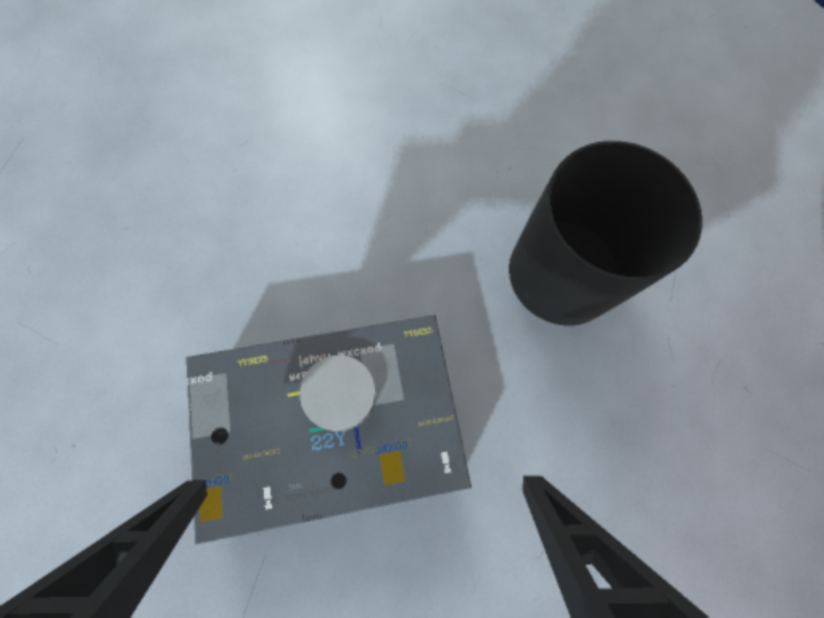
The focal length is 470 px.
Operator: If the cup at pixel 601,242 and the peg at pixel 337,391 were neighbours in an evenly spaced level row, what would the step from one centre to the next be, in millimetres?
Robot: 103 millimetres
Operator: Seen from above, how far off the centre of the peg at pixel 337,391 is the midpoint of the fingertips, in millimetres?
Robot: 27 millimetres
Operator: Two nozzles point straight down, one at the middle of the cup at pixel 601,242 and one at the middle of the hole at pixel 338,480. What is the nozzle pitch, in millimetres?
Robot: 118 millimetres
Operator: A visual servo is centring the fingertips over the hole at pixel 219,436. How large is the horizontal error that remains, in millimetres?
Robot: 48 millimetres
